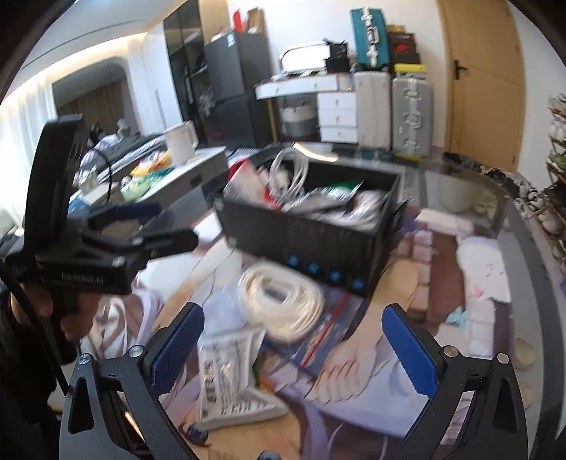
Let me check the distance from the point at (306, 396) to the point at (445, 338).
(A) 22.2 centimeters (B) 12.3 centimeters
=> B
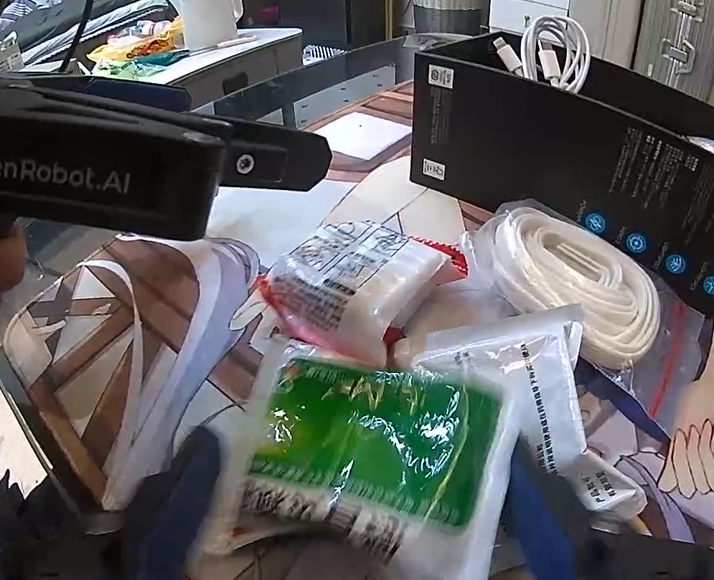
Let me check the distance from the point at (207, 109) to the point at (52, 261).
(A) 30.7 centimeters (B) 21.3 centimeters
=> B
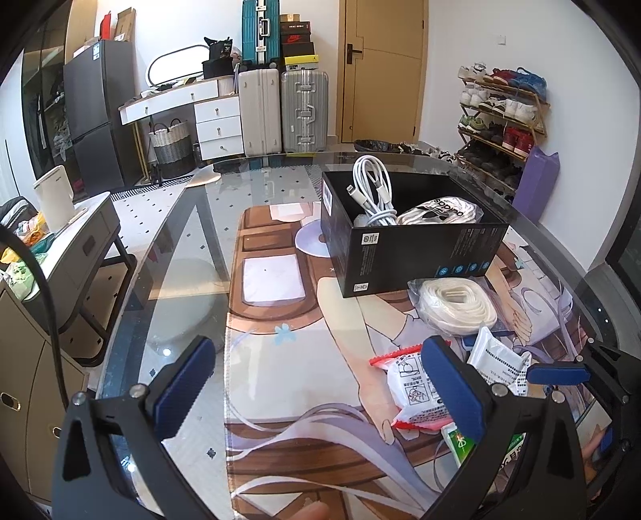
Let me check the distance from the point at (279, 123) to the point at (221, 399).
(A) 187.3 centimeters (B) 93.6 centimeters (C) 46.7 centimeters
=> A
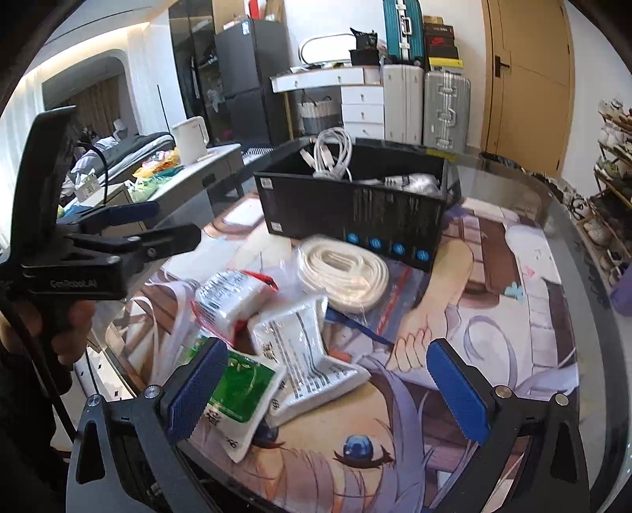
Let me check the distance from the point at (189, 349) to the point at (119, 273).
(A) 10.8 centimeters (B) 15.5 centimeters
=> A
